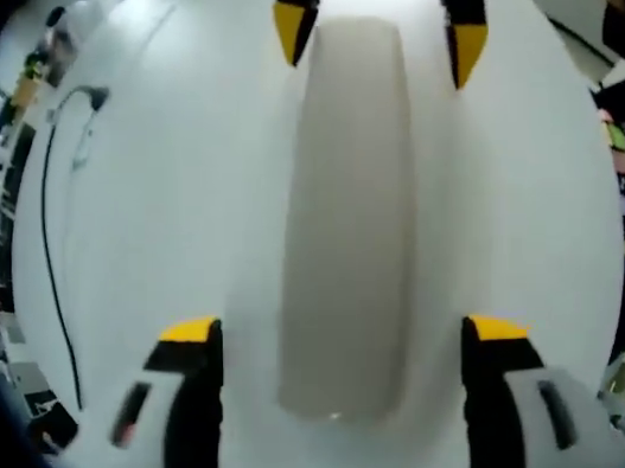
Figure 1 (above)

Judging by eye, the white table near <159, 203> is 0.155 m from the camera.
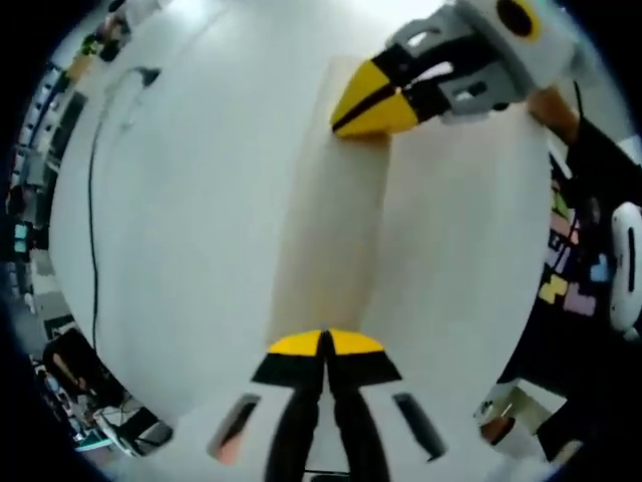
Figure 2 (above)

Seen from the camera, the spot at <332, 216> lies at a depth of 0.126 m.
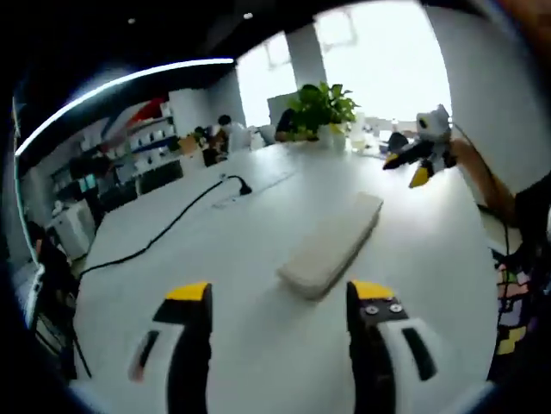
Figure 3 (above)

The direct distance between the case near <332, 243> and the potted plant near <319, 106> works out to 0.859 m.
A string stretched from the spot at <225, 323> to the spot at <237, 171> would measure 0.687 m.
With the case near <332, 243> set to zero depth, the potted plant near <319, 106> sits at 0.622 m.
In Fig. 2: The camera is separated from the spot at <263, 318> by 0.153 m.
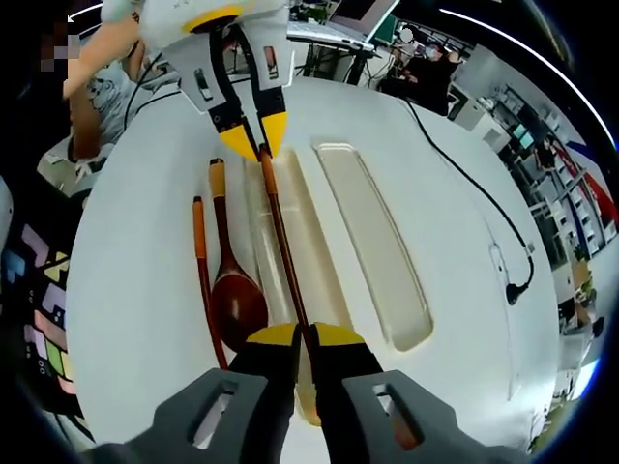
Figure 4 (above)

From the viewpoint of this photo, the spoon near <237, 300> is 0.127 m away.
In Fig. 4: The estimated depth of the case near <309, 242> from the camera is 0.172 m.
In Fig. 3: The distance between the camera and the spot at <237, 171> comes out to 0.776 m.
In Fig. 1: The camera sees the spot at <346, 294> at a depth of 0.125 m.
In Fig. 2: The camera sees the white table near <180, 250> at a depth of 0.157 m.
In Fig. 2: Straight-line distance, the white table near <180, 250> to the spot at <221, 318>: 0.071 m.
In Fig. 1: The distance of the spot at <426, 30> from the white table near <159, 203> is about 0.255 m.
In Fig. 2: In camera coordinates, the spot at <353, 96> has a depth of 0.103 m.
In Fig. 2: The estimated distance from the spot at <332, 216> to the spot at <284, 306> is 0.062 m.
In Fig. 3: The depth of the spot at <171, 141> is 3.809 m.
